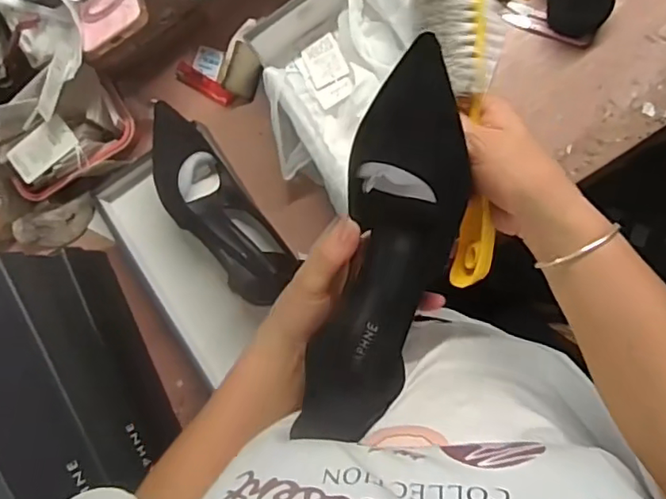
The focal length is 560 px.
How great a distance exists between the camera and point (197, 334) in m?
0.70

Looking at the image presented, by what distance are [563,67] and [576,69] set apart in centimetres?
1.4

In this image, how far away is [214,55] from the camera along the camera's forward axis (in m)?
0.70

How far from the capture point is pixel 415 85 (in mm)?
333

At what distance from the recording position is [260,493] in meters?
0.28

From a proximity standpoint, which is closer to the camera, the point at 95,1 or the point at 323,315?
the point at 323,315

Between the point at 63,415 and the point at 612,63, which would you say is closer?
the point at 63,415

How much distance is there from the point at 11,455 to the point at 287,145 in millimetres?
389

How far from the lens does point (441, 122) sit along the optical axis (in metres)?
0.35

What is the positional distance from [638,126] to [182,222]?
0.52 m

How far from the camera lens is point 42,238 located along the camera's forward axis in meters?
0.70

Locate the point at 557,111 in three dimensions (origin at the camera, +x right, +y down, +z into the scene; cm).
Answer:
(25.7, -15.8, 64.8)

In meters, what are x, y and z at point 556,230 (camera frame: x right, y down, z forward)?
(0.145, -0.012, 0.367)

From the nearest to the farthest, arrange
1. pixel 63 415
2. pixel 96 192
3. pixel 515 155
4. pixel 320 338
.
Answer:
pixel 515 155 < pixel 320 338 < pixel 63 415 < pixel 96 192

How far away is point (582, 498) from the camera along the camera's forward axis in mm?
265

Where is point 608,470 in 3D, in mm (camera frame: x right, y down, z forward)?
(142, 114, 292)

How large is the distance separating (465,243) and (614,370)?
0.426 ft

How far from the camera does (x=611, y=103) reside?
0.64 metres

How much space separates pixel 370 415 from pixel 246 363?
104 millimetres

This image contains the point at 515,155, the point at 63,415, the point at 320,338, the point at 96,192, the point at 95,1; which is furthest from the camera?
the point at 96,192

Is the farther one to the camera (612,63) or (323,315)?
(612,63)

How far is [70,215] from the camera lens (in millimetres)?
706

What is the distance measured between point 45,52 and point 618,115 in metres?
0.64
